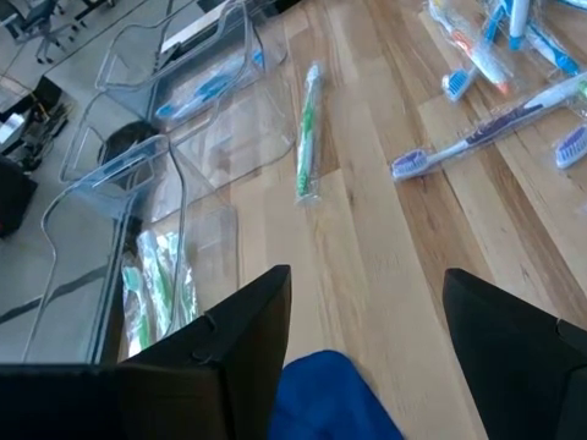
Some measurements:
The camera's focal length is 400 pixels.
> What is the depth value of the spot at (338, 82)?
45.5 cm
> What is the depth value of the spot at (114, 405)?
3.6 cm
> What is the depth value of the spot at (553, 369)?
5.8 cm
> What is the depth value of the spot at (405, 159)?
32.8 cm
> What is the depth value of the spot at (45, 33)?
502.4 cm
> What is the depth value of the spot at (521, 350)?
6.6 cm
